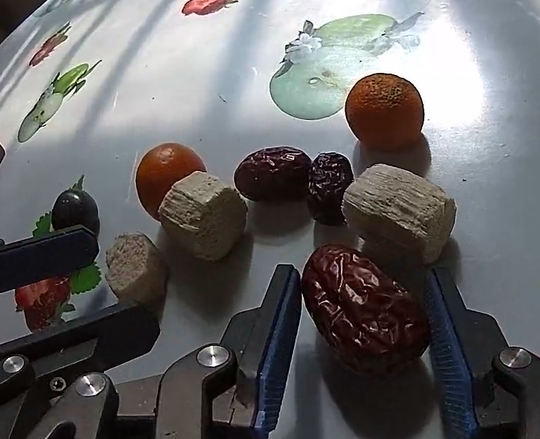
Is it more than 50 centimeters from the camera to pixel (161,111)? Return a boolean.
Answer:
False
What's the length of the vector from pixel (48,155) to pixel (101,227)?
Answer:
About 11 centimeters
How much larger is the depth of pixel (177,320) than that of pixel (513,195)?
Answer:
About 3 centimeters
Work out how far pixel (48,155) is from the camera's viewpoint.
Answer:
About 28 centimeters
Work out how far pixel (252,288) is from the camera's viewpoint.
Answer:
About 16 centimeters
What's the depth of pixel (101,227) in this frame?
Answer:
About 21 centimeters
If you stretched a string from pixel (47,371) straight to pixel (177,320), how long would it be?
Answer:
About 7 centimeters
